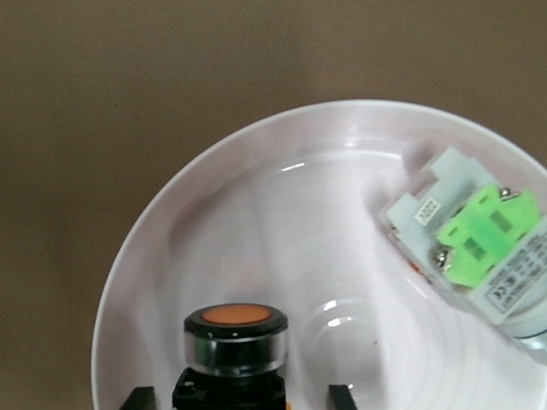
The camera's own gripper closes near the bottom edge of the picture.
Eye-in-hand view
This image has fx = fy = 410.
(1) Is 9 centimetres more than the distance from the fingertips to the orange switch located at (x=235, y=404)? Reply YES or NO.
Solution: YES
